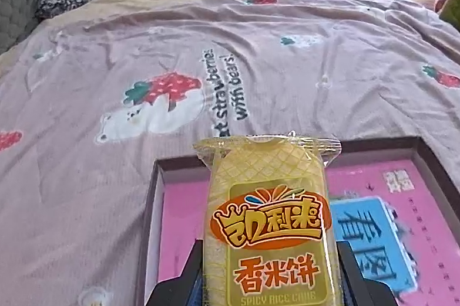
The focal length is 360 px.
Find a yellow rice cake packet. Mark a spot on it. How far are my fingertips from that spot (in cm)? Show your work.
Where the fingertips would meet: pixel (275, 251), depth ≈ 13.1 cm
Yellow rice cake packet: pixel (273, 296), depth ≈ 9.2 cm
Forward = object depth - fingertip depth = 9.2 - 13.1 = -3.9 cm
Right of the fingertips ≈ 0.0 cm
Down from the fingertips ≈ 0.2 cm
Distance = sqrt(forward^2 + right^2 + down^2) = sqrt((-3.9)^2 + 0.0^2 + 0.2^2) = 3.9 cm
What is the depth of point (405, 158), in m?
0.405
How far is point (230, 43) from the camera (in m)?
0.628
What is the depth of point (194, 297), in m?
0.090
